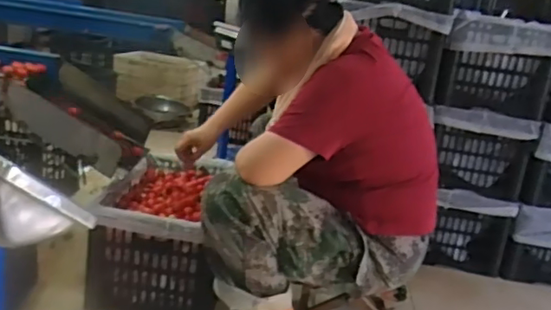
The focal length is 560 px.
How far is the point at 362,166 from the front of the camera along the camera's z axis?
4.046 feet

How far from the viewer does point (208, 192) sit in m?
1.20

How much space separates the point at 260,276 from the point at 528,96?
104.7 centimetres

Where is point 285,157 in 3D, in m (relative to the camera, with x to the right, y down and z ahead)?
(0.021, 0.004, 1.157)

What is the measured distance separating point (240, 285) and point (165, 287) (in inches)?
10.80

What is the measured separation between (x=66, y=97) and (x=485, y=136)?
1.28 meters

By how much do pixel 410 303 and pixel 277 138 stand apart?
2.563 feet

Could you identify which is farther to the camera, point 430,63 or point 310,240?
point 430,63

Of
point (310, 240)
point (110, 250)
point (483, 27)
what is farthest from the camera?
point (483, 27)

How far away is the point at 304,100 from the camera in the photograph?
112.2 centimetres

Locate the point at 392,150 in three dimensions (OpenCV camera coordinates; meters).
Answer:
(0.255, -0.010, 1.227)

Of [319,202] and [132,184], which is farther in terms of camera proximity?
[132,184]

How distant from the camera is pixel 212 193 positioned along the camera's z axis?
118.5 centimetres

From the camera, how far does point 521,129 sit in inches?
67.51

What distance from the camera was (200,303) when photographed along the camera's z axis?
142.9 cm

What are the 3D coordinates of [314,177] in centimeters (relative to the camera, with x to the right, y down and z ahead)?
(8.4, 4.8, 123.1)

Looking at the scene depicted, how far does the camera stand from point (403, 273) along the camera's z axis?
1.29 meters

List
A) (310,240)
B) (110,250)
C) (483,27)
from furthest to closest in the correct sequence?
(483,27) → (110,250) → (310,240)

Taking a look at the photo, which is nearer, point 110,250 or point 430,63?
point 110,250

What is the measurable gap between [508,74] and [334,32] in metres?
0.78

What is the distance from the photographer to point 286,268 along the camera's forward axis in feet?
3.99

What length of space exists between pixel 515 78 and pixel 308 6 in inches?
34.06

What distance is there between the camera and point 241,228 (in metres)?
1.16
